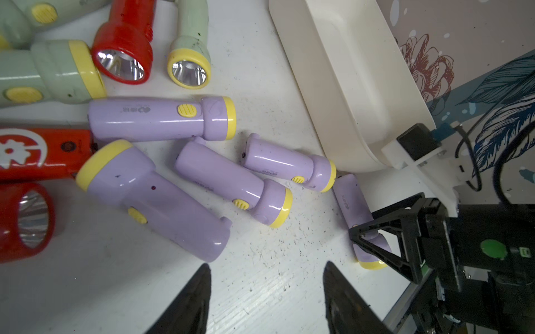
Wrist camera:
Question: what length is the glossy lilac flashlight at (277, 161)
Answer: ~11.8 centimetres

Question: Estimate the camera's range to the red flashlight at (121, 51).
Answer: ~16.2 centimetres

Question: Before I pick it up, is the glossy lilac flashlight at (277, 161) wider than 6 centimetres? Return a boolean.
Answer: false

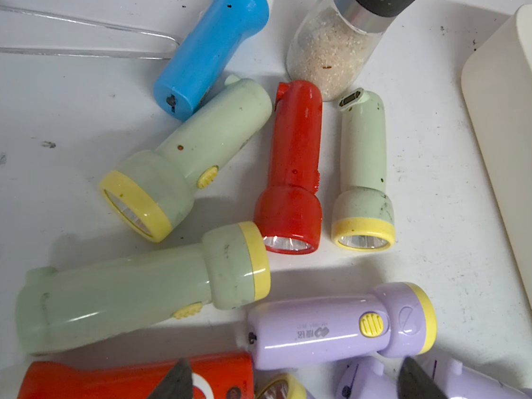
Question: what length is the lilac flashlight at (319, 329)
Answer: ~12.1 centimetres

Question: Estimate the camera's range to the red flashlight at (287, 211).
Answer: ~19.9 centimetres

